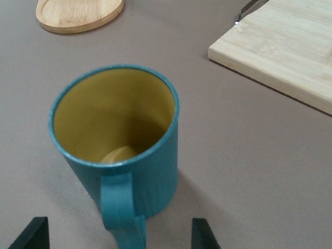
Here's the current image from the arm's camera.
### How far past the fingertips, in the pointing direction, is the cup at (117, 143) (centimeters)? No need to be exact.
approximately 11 centimeters

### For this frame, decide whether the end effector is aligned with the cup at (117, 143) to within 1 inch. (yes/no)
no

